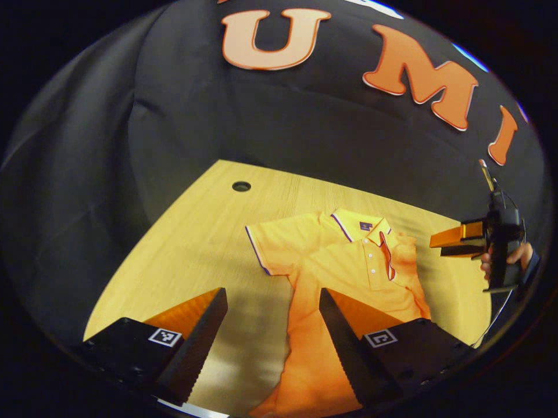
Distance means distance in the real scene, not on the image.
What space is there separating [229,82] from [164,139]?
1.000 feet

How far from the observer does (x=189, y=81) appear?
1.298ft

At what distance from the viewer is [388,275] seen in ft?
1.082

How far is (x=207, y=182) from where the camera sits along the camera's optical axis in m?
0.529

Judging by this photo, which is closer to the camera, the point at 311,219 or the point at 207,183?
the point at 311,219

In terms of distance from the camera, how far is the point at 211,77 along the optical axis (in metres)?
0.400

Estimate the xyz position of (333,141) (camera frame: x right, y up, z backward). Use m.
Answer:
(0.164, 0.229, -0.510)

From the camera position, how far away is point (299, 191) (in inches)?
21.78

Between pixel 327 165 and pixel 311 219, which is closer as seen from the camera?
pixel 311 219

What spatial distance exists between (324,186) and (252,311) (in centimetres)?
47.7

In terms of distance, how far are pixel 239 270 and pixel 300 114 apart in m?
0.481

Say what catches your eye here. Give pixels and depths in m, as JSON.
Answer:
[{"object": "table", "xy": [180, 255], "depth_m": 0.316}]

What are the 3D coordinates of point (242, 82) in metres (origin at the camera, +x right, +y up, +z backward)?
(-0.100, 0.417, -0.413)

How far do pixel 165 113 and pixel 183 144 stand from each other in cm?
14.9

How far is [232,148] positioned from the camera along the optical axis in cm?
59.4

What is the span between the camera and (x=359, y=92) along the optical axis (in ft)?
1.235

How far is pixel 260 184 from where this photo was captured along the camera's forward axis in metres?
0.555

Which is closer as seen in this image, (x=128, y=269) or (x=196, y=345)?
(x=196, y=345)
